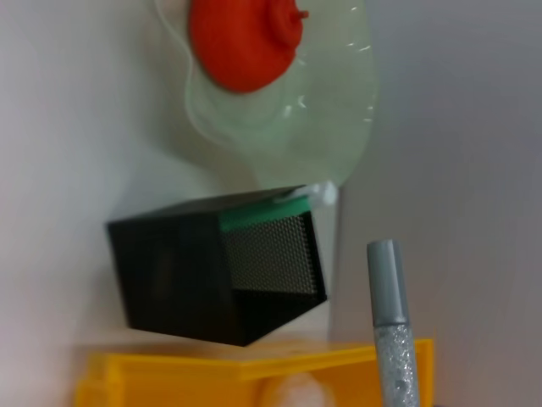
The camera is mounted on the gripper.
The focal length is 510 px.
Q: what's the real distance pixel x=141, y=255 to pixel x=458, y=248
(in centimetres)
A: 25.4
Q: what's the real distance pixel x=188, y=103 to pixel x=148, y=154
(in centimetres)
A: 5.2
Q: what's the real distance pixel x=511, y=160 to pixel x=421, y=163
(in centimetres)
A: 7.5
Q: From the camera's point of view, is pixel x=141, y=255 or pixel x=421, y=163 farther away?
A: pixel x=421, y=163
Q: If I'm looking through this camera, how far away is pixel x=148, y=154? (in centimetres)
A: 34.8
